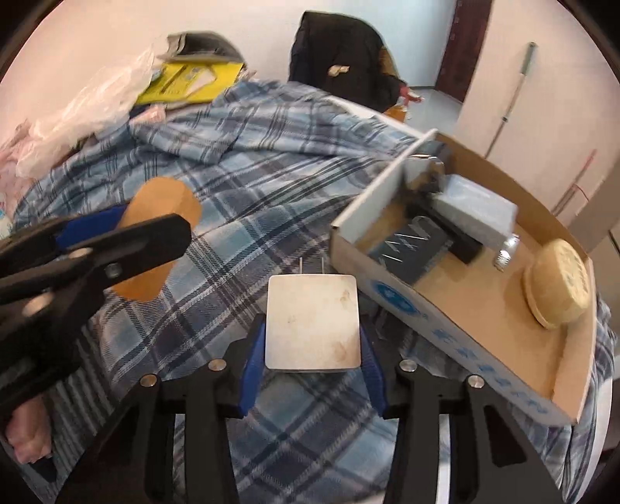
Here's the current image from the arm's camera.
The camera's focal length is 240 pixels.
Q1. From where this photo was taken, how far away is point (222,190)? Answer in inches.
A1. 7.6

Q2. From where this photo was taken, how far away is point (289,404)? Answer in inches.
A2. 4.3

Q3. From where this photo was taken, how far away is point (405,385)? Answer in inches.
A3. 2.7

